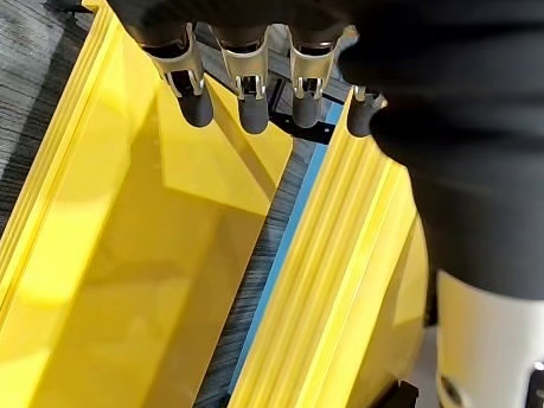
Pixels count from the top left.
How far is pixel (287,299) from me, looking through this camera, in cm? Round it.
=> Somewhere near 23 centimetres.
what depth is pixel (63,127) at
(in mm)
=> Maybe 400 millimetres.
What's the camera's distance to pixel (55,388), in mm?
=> I'd estimate 472 millimetres.
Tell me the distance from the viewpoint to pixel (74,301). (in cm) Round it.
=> Estimated at 46 centimetres.
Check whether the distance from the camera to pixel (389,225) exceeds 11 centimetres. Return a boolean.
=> true
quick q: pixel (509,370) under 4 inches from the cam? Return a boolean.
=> true
